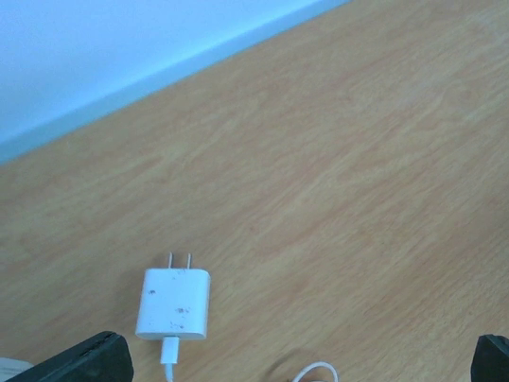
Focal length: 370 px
How far must I translate sideways so my jaws align with the white charger? I need it in inches. Number only. Use signs: + is right.
Answer: -3.2
Does the TCP fall short of the white charger after 10 in along its heading? (yes/no)
Answer: No.
